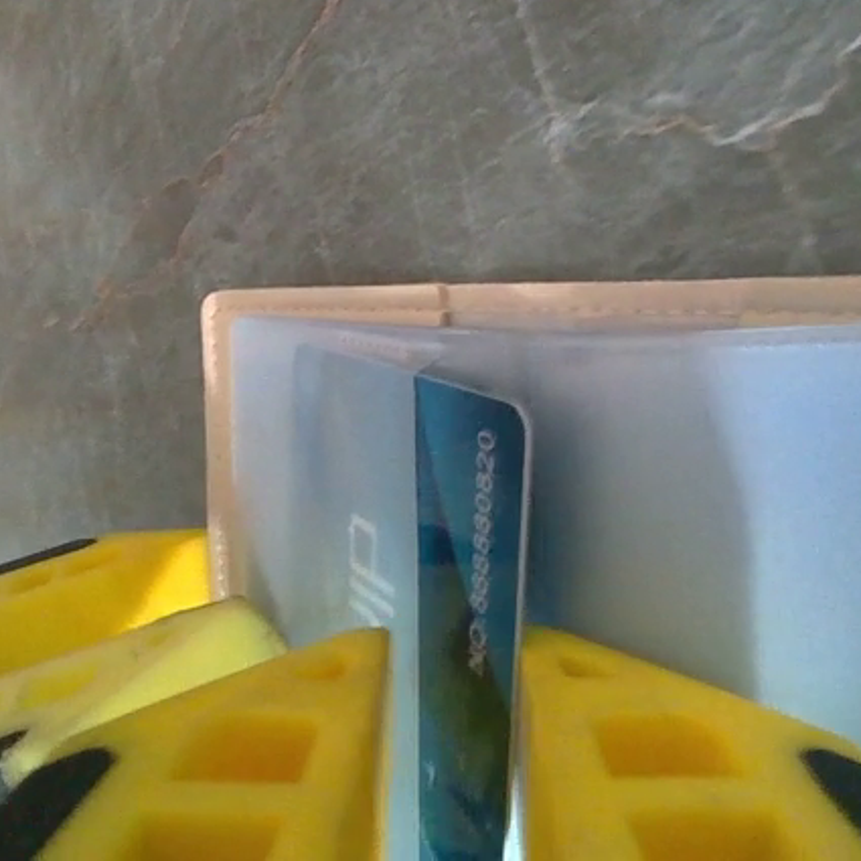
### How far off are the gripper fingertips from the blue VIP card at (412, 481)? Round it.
approximately 0.02 metres

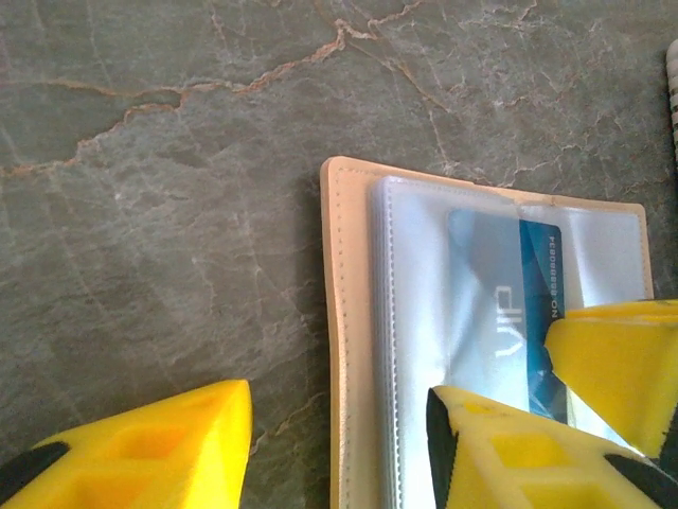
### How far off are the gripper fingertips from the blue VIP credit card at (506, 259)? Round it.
approximately 0.07 metres

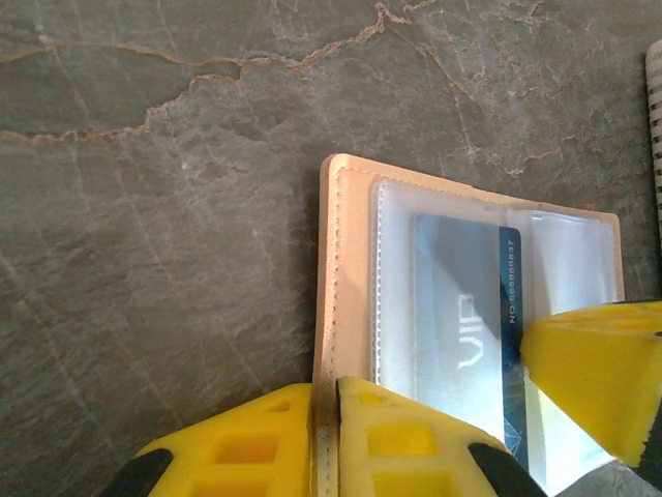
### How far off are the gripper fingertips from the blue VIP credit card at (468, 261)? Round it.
approximately 0.06 metres

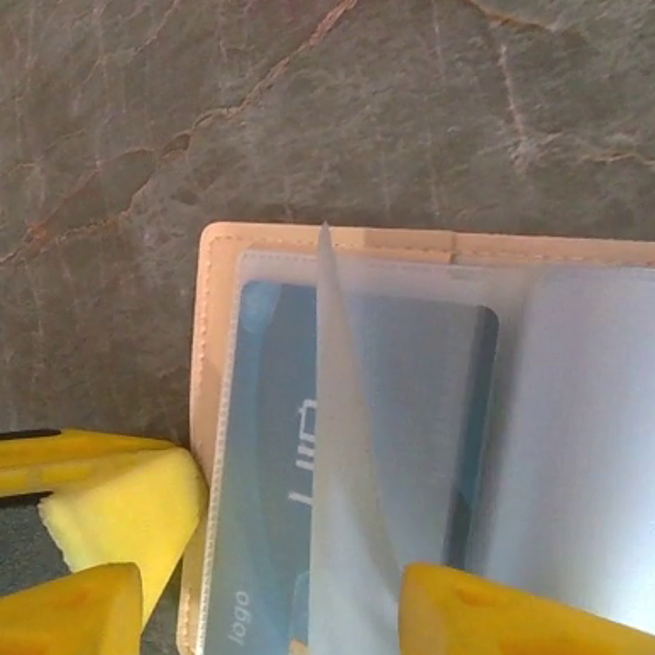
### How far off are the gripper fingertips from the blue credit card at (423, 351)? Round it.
approximately 0.05 metres

